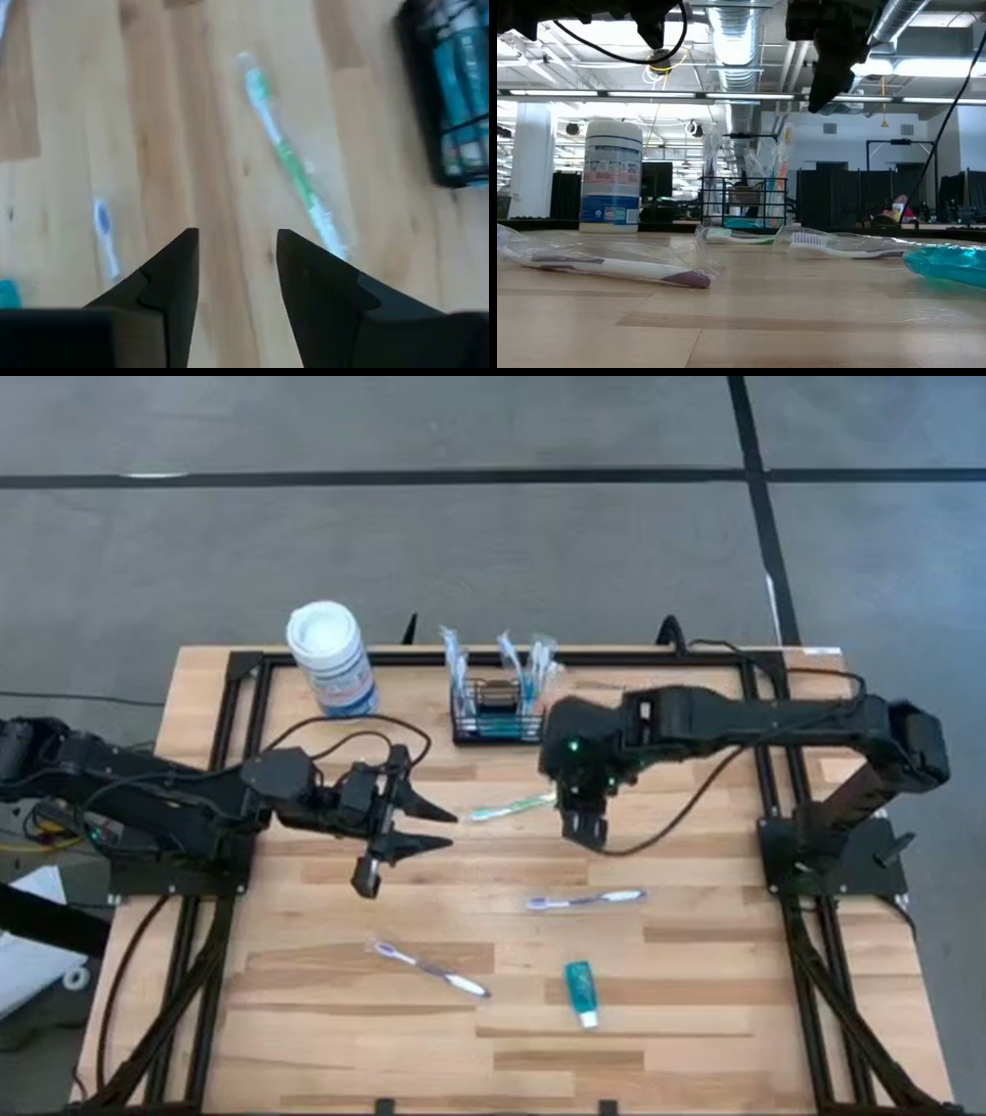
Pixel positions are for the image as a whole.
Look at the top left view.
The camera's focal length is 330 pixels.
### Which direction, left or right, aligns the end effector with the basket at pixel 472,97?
right

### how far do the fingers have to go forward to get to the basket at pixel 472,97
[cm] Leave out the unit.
14.7

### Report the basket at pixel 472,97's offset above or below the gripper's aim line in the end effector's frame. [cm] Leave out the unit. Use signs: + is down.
-3.2

